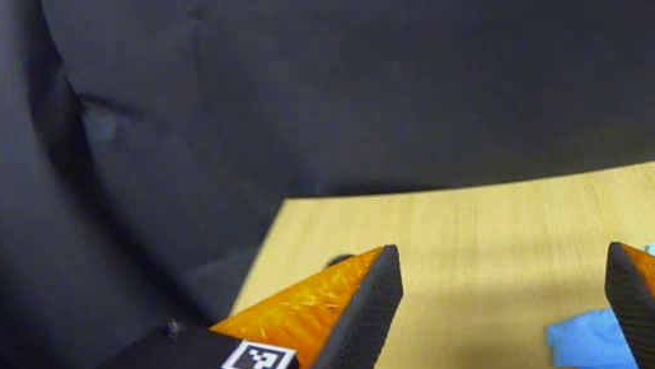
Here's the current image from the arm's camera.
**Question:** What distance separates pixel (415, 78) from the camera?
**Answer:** 38.8 centimetres

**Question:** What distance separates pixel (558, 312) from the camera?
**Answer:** 34.5 centimetres

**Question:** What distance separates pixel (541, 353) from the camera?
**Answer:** 32.3 centimetres

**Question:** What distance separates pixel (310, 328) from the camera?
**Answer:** 10.9 centimetres

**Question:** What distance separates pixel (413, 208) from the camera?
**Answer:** 55.3 centimetres

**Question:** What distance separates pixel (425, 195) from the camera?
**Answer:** 56.0 centimetres

